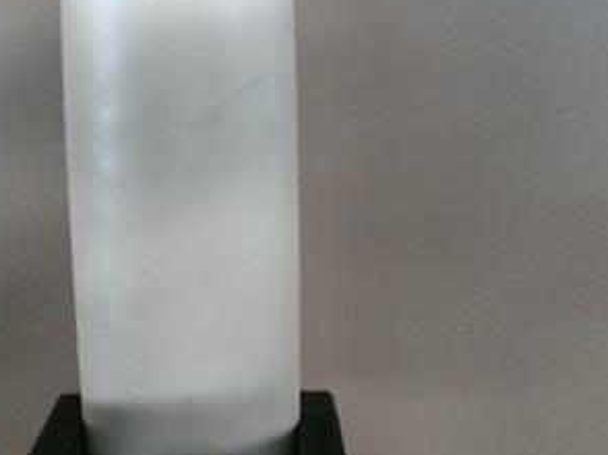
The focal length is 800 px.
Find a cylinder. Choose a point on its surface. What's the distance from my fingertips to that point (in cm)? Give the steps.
Where the fingertips would meet: pixel (194, 433), depth: about 16.4 cm
Cylinder: pixel (180, 67), depth: about 12.1 cm
Ahead = object depth - fingertip depth = 12.1 - 16.4 = -4.3 cm
Right of the fingertips: about 0.1 cm
Down from the fingertips: about -7.1 cm
Distance = sqrt(ahead^2 + right^2 + down^2) = sqrt((-4.3)^2 + 0.1^2 + (-7.1)^2) = 8.3 cm
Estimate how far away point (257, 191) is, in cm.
12.7
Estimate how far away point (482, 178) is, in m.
0.242
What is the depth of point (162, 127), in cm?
12.2
